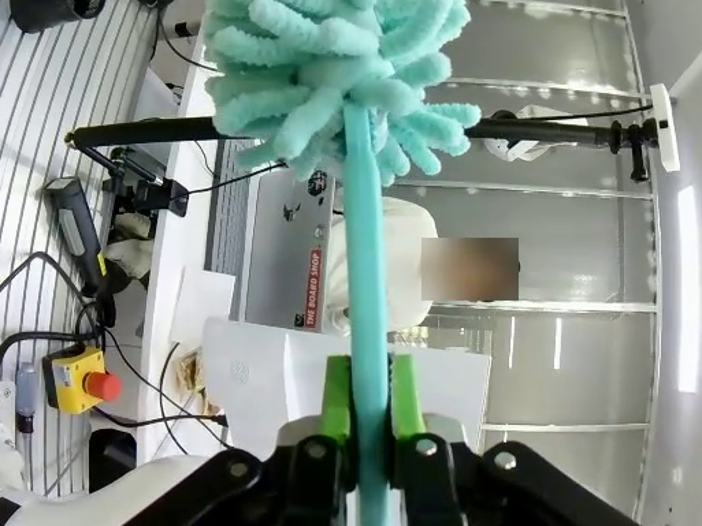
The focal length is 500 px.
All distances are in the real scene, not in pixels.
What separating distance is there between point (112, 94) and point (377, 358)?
0.736 meters

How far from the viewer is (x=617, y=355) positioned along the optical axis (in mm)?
2255

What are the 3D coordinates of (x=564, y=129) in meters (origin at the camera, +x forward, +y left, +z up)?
(0.397, -0.188, 0.117)

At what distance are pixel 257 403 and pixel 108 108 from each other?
49.9 cm

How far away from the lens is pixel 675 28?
2121 mm

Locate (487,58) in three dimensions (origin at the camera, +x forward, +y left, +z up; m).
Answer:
(2.653, -0.800, 1.198)

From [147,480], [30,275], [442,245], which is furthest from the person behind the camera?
[442,245]

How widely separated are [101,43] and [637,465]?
278.1 centimetres

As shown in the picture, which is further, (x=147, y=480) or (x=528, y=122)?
(x=528, y=122)

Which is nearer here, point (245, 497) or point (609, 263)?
point (245, 497)

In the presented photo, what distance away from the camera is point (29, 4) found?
44.1 centimetres

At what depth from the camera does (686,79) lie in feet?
6.831

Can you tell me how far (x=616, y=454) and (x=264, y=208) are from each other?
222.4 centimetres

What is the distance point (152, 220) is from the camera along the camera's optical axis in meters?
0.736

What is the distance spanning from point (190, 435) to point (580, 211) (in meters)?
2.283

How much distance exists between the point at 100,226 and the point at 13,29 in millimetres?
325

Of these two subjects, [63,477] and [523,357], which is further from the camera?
[523,357]

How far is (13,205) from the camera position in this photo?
507 mm

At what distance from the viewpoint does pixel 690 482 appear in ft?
6.031

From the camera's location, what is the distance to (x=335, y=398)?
0.124 m

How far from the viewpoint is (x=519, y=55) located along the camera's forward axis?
2616mm

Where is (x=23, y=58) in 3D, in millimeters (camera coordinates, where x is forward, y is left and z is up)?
(485, 410, 253)

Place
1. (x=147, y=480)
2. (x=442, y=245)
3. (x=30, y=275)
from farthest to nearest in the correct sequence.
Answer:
(x=442, y=245) > (x=30, y=275) > (x=147, y=480)
